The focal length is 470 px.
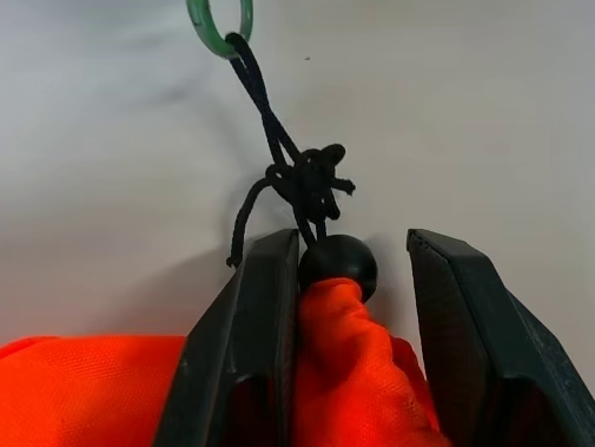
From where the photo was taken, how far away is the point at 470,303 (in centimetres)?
7.1

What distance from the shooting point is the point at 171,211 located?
108 mm

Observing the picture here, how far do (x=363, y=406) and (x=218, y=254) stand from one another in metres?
0.050

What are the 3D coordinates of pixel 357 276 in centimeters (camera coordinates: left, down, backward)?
(-1.3, 1.1, -9.9)

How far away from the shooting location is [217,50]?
0.319 feet

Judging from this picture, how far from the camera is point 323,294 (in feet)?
0.299

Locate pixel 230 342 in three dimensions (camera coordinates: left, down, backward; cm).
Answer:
(0.9, 1.7, -6.6)

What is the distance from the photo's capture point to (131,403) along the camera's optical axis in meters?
0.080

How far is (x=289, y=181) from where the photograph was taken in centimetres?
11.3

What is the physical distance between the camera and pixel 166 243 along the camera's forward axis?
10.5 cm

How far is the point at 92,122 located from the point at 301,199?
5.5 cm

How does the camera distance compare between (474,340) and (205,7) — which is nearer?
(474,340)

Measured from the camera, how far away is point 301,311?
0.093 m

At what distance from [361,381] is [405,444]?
0.011 metres

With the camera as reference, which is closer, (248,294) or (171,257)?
(248,294)

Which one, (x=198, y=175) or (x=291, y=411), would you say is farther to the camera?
(x=198, y=175)

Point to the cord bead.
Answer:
(336, 261)

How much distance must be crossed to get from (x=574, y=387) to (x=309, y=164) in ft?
0.234
